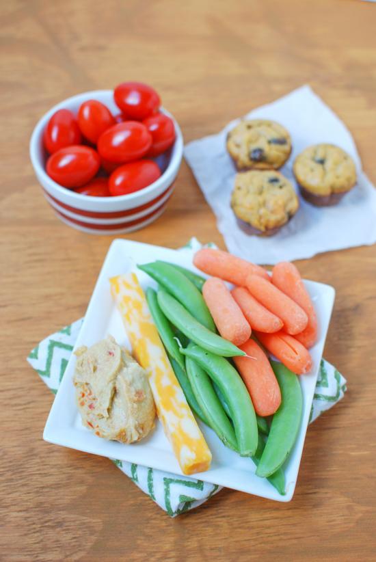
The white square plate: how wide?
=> 13 cm.
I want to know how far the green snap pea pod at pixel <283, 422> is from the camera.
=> 43 cm.
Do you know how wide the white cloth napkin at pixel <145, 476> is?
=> 15 cm.
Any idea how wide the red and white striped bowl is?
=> 9 cm.
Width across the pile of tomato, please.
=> 8 cm.
